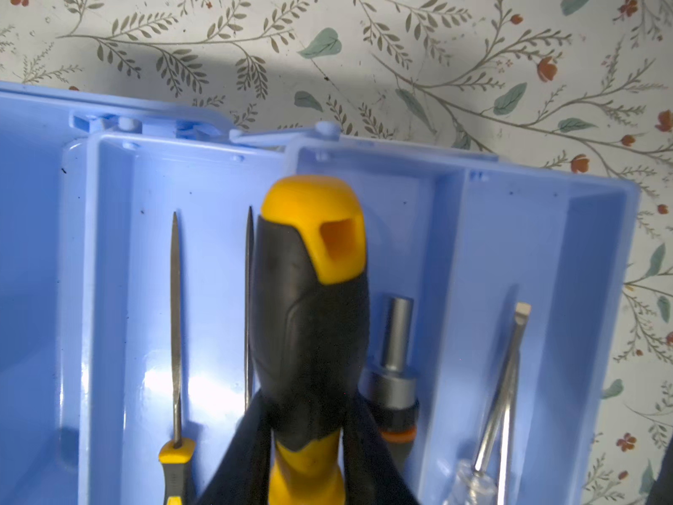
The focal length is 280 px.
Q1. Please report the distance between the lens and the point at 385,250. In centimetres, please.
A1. Somewhere near 11.9 cm.

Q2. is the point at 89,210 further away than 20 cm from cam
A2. no

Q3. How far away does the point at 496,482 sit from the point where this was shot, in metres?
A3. The point at 496,482 sits about 0.130 m away.

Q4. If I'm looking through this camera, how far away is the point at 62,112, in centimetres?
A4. That's 13.4 cm.

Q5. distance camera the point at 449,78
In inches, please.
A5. Around 8.8 in.

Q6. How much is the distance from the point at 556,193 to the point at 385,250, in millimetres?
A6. roughly 70 mm

